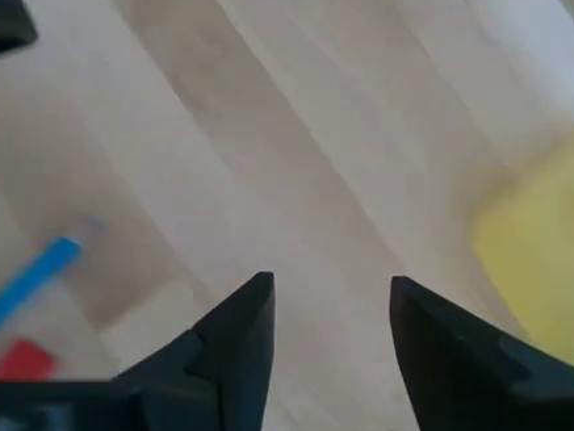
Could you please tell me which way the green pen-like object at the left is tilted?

It's blue, not green, and its upper end tilts right.

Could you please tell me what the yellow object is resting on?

A wood-patterned surface.

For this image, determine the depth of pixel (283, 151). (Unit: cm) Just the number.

22.4

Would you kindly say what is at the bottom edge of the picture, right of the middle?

It is one of the gripper's dark fingers.

